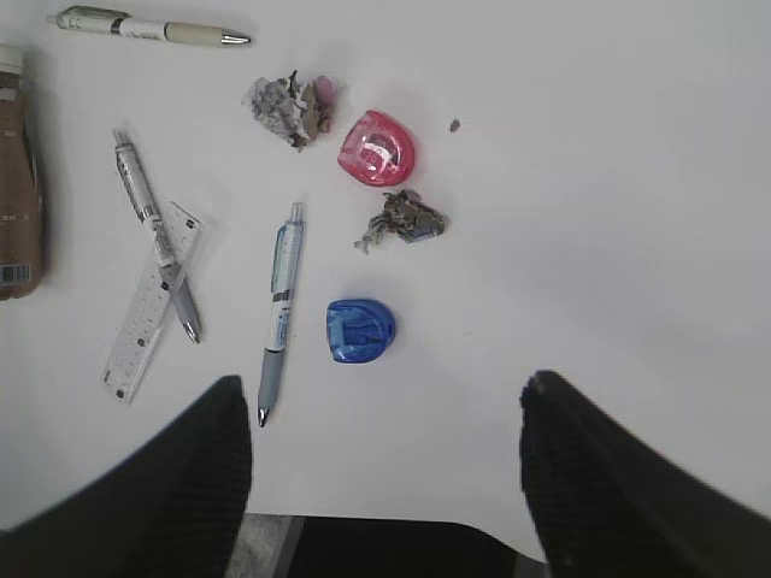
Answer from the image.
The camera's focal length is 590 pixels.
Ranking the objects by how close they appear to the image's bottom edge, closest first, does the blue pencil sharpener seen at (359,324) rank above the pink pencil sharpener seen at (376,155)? Yes
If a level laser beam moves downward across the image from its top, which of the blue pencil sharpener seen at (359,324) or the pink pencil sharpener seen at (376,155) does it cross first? The pink pencil sharpener
